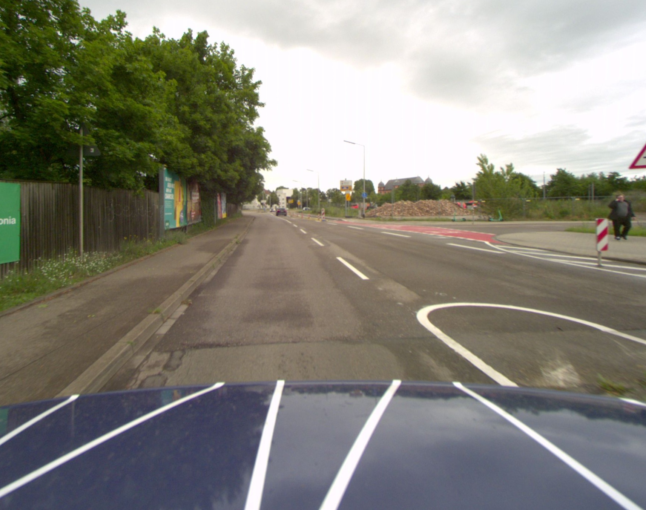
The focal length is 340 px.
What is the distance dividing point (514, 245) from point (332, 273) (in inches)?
429

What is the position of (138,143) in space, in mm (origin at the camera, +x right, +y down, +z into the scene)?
(-4859, -2899, 8182)

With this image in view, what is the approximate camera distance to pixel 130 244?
33.4 feet

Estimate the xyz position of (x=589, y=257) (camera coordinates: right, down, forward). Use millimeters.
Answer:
(8528, -33, 12457)

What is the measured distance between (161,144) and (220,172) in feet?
27.0

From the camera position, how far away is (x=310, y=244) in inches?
644

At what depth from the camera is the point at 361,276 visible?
9.01m

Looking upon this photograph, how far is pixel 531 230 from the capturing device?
87.6ft

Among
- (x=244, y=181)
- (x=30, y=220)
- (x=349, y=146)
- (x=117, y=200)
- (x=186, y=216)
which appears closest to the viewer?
(x=30, y=220)

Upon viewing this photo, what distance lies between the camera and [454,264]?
11.3 meters

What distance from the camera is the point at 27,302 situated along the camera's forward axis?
501 cm

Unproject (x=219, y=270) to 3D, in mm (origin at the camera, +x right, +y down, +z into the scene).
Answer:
(-2790, 407, 8964)

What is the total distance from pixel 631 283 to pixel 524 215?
2719cm

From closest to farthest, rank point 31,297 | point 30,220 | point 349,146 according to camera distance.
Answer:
1. point 31,297
2. point 30,220
3. point 349,146

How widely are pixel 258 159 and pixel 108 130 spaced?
1546 centimetres

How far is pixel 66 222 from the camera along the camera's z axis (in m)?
7.31

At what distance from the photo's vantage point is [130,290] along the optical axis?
20.6 ft

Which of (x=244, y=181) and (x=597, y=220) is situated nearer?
(x=244, y=181)

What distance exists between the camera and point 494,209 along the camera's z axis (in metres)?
34.1

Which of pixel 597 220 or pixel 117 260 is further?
pixel 597 220

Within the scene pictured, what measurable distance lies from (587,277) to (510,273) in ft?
5.22

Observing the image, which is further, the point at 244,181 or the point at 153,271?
the point at 244,181

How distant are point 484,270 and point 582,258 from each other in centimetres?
457
